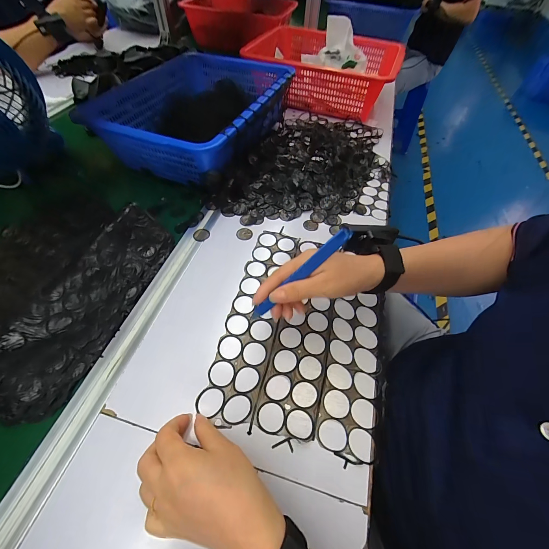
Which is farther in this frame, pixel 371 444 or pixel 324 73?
pixel 324 73

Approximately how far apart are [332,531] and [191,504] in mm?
144

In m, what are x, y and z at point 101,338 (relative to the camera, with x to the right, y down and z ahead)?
(-0.227, 0.083, 0.348)

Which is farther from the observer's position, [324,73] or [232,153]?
[324,73]

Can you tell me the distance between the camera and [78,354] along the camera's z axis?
332 mm

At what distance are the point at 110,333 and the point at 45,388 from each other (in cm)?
8.4

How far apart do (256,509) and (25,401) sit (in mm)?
283

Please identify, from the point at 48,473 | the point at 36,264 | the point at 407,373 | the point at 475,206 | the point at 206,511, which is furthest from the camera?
the point at 475,206

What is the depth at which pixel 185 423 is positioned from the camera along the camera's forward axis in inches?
10.95

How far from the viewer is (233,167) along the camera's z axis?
1.652ft

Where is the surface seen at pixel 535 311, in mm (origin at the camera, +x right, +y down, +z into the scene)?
(214, 30, 218)

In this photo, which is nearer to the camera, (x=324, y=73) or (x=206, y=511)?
(x=206, y=511)

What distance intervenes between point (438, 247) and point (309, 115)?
54.3cm

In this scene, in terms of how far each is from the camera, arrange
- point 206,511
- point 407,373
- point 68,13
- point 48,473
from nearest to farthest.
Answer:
point 206,511 → point 48,473 → point 407,373 → point 68,13

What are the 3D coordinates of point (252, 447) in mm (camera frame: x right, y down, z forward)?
(-24, 186, 286)

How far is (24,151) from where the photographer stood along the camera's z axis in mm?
467

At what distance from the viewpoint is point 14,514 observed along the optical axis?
248 mm

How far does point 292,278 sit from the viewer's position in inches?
11.48

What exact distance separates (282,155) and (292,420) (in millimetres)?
526

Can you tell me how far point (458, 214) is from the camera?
64.72 inches

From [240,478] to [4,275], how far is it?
433mm

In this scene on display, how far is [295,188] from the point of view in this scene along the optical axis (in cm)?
52.7

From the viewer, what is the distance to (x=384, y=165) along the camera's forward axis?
0.595 m
